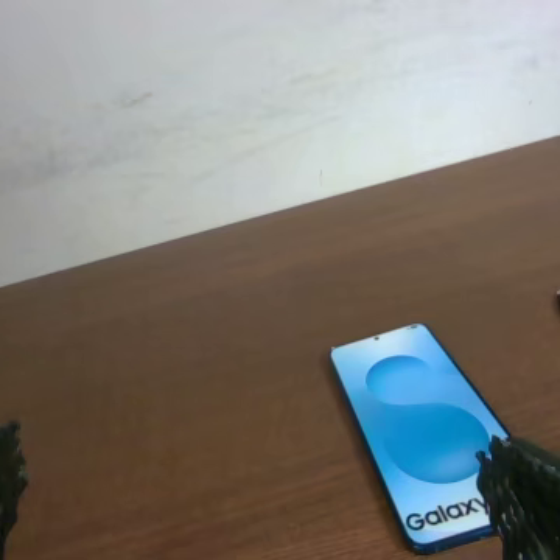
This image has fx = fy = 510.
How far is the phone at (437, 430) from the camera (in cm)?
30.4
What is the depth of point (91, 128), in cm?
57.2
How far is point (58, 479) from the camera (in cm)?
33.8
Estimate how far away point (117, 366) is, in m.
0.434
